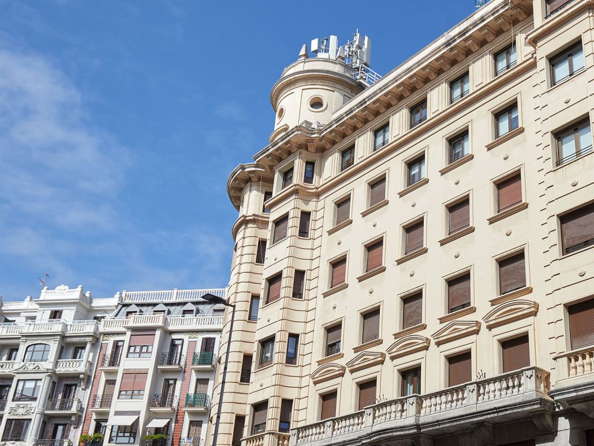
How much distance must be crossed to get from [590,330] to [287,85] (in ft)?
91.6

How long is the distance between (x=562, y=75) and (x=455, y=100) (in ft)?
20.9

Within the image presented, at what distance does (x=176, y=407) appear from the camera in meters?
56.2

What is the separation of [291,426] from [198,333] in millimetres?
27305

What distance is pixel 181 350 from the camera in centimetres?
5948

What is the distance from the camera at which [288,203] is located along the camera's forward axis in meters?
40.3

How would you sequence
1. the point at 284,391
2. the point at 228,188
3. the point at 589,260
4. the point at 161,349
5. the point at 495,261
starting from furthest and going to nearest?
1. the point at 161,349
2. the point at 228,188
3. the point at 284,391
4. the point at 495,261
5. the point at 589,260

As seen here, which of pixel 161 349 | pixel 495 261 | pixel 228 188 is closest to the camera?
pixel 495 261

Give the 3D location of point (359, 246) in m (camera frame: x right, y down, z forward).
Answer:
(2.91, 1.09, 35.16)

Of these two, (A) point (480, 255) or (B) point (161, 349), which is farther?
(B) point (161, 349)

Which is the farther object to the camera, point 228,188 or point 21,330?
point 21,330

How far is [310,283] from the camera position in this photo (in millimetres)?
37269

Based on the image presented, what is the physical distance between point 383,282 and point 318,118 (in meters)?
14.3

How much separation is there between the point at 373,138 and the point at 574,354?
18.1m

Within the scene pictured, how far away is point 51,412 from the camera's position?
61216 millimetres

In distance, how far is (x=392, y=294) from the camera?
31.9 metres

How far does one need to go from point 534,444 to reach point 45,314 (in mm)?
57548

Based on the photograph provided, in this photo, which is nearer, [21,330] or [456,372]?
[456,372]

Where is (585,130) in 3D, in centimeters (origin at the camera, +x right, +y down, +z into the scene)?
(1005, -321, 2607)

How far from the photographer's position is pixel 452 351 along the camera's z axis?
91.0 feet

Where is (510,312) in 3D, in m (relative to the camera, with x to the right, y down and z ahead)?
(7.48, 3.12, 26.15)

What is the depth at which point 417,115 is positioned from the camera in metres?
36.0

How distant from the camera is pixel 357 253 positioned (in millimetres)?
35067
